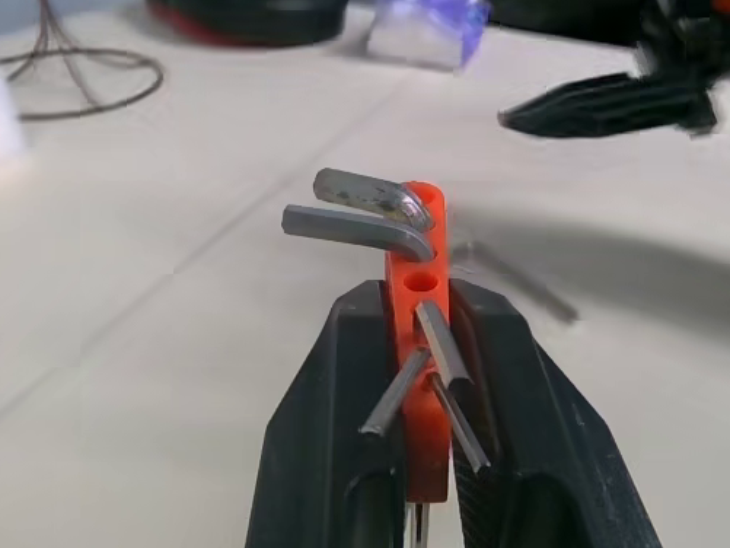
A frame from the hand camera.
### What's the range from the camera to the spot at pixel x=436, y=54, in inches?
21.0 inches

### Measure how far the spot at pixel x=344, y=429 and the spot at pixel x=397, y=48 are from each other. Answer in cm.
53.1 centimetres

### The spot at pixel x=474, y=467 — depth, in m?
0.064 metres

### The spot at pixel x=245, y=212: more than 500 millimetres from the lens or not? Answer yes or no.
No

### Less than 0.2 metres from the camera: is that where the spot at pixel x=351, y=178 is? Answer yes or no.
Yes

